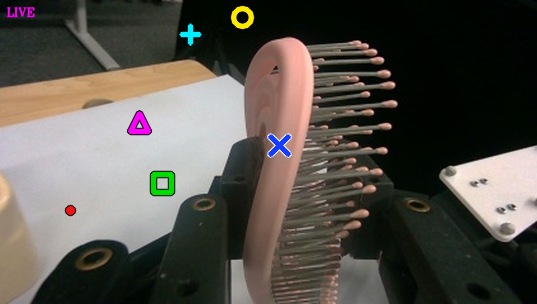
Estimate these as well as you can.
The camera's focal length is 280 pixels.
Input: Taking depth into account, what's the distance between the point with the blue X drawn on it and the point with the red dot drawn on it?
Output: Around 28.7 cm.
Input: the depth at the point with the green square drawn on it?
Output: That's 32.7 cm.
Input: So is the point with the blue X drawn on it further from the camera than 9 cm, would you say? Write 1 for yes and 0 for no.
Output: 0
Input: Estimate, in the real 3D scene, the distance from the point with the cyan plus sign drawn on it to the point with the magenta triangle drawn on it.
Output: My estimate is 116.9 cm.
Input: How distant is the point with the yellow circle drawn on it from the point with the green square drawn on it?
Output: It comes to 112.5 cm.
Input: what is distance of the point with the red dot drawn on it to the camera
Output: The point with the red dot drawn on it sits about 26.6 cm away.
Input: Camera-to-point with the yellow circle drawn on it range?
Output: Somewhere near 124.5 cm.
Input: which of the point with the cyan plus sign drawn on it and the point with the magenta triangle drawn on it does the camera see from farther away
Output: Probably the point with the cyan plus sign drawn on it.
